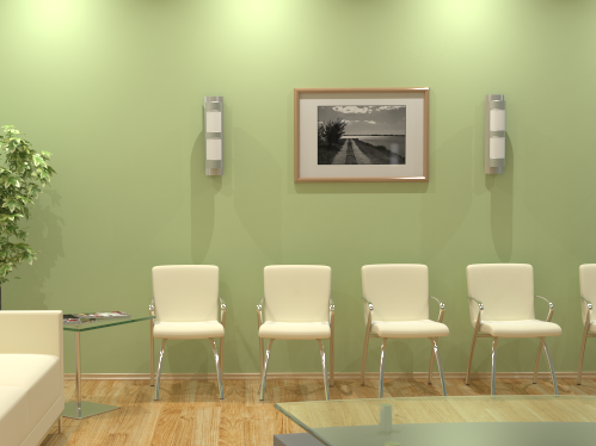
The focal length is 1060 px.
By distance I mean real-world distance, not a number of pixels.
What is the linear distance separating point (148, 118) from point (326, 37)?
1.44 meters

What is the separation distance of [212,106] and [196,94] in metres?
0.21

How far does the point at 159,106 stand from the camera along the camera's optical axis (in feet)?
25.6

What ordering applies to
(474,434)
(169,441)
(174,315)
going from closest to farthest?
(474,434)
(169,441)
(174,315)

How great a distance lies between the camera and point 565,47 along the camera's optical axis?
795 cm

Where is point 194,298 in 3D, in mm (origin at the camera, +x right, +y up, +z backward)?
(-760, -554, -7693)

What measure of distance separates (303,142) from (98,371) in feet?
7.57

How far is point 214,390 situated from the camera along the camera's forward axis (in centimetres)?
754

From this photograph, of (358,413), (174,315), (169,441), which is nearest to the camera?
(358,413)

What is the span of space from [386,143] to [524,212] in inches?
45.4

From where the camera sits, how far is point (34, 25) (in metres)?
7.74

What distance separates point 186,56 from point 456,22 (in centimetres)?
200

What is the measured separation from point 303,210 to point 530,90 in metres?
1.89

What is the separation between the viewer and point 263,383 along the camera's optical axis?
7.24m

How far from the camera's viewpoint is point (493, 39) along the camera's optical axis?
26.0ft

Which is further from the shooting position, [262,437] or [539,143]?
[539,143]

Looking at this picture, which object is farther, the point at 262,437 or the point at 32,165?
the point at 32,165

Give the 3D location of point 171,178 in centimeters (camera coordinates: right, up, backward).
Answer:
(-94, 33, -784)

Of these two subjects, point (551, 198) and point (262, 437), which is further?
point (551, 198)

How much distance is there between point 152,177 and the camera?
7.84 m

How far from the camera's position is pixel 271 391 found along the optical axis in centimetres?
751

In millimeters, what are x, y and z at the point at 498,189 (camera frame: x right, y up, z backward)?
(1484, 251, -7976)

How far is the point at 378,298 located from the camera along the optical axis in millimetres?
7736
